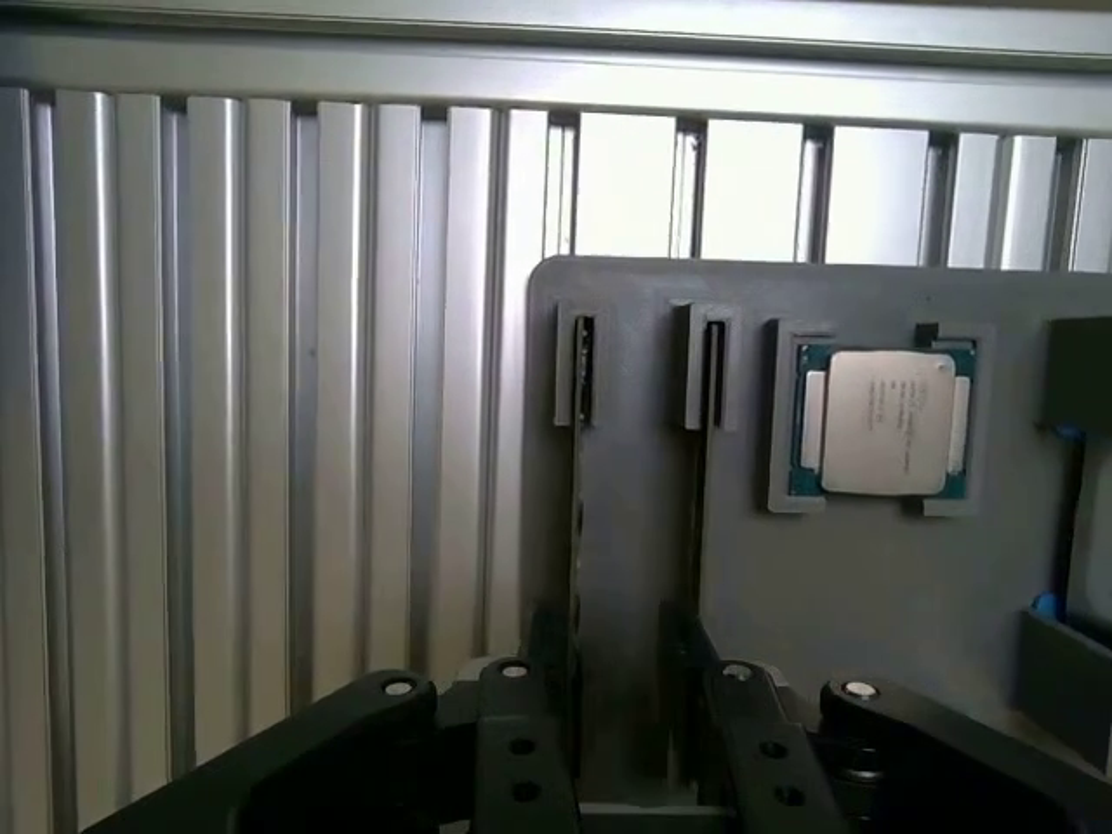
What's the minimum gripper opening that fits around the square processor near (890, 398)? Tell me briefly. 39 millimetres or so.
